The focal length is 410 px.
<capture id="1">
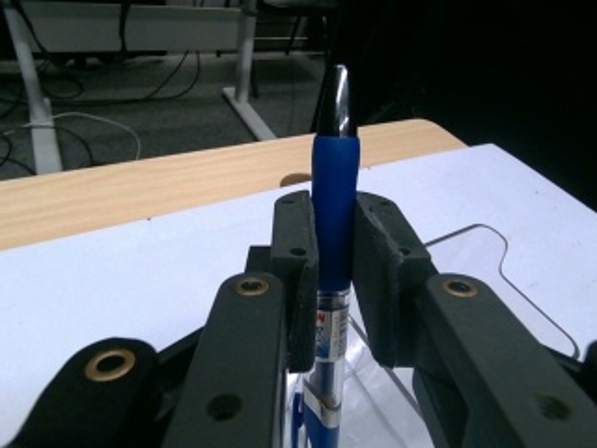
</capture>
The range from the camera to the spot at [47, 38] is 1271 millimeters.
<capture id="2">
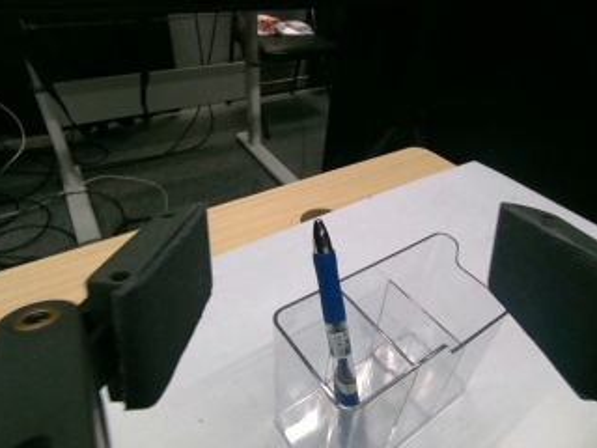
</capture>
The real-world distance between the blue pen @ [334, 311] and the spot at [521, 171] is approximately 1029 millimeters.
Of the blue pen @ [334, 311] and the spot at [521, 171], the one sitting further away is the spot at [521, 171].
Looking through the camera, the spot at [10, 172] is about 1682 millimeters away.
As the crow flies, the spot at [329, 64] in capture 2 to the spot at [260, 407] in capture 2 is 2361 millimeters.
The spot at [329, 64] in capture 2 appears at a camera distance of 2365 millimeters.
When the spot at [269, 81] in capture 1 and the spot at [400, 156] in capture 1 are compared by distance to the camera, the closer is the spot at [400, 156] in capture 1.
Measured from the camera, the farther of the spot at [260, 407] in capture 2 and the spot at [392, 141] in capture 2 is the spot at [392, 141] in capture 2.
